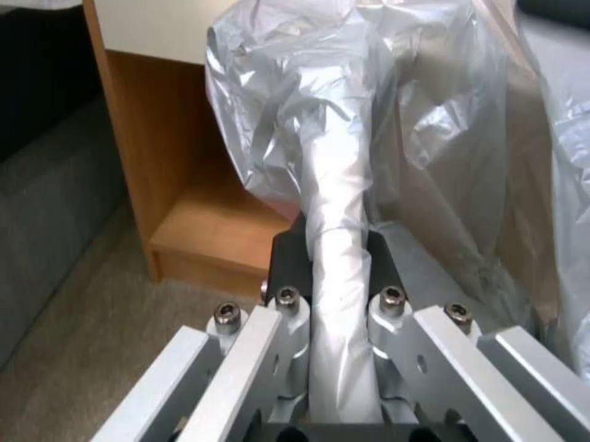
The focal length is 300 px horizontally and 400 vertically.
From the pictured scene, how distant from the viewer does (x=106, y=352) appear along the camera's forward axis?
0.44m

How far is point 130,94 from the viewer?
37.8 centimetres

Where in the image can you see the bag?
(338, 202)

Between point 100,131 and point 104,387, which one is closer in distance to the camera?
point 104,387

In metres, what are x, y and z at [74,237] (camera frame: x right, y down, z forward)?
(-0.368, 0.022, 0.494)

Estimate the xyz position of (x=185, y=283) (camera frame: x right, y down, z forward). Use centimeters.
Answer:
(-19.2, 8.3, 52.1)

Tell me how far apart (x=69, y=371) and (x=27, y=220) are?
0.17 meters

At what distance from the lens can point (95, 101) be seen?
0.48 metres

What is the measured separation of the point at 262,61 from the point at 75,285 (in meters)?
0.52

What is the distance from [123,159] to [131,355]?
21.4 cm

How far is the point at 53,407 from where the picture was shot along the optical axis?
38.9cm

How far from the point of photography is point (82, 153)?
480 millimetres

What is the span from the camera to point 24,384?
0.40 m

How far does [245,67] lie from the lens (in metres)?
0.14

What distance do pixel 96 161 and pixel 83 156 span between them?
0.099 ft

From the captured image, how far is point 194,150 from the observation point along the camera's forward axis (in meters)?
0.58

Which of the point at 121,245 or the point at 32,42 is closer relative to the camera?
the point at 32,42

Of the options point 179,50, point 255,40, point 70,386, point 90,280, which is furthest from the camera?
point 90,280
